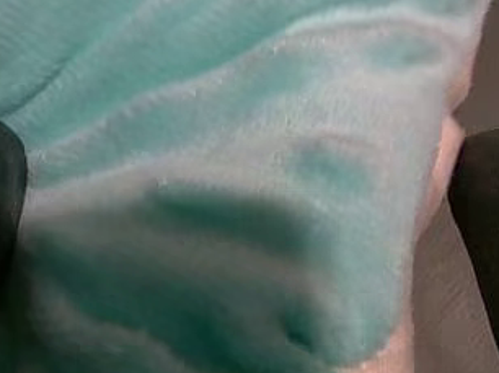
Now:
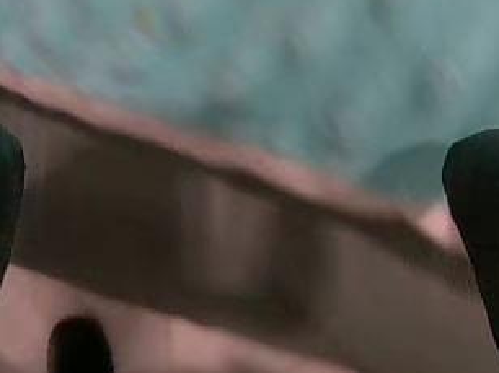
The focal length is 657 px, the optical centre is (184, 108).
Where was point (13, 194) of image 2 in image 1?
on the gripper
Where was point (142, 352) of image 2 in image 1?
out of view
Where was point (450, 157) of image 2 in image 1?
on the gripper
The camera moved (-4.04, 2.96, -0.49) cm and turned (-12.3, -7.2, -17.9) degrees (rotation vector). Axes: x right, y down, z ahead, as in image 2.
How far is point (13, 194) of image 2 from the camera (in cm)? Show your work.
Match in image 1: it moves with the camera, so can't triangulate
Estimated depth ≈ 10.0 cm
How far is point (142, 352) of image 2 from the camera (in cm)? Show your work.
Match in image 1: out of view, so can't triangulate
Estimated depth ≈ 65.7 cm
